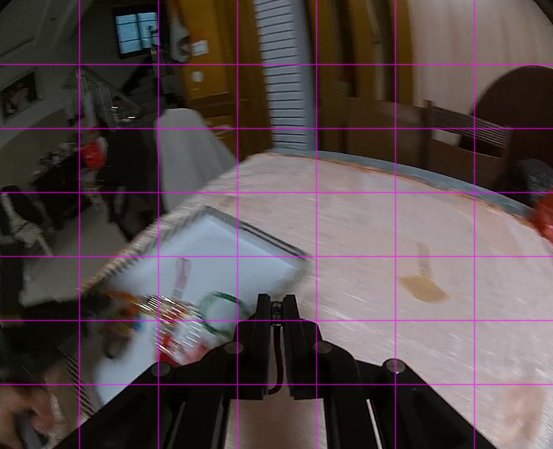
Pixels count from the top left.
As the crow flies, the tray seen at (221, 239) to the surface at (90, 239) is 243.5 cm.
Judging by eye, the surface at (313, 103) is 110.5 cm from the camera.
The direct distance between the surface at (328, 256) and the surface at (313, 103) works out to 103.3 cm.
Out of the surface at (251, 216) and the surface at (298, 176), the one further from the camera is the surface at (298, 176).
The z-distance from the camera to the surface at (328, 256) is 33.2 cm.
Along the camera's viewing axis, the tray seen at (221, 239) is 38.5 cm out.
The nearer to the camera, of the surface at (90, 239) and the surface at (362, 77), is the surface at (362, 77).
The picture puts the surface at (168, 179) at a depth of 87.8 cm.
